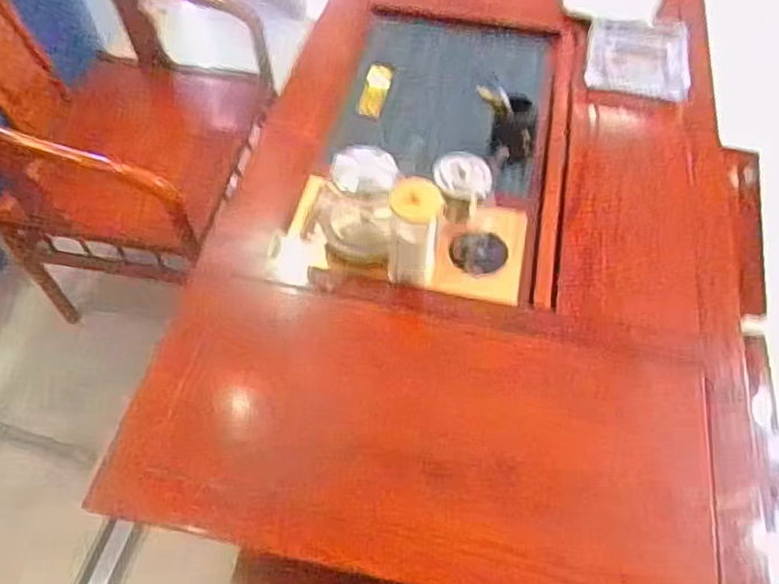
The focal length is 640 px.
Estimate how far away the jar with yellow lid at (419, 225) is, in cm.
91.2
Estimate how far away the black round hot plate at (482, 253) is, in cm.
103.1
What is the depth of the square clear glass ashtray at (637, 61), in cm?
127.0
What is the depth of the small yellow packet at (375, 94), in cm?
130.1
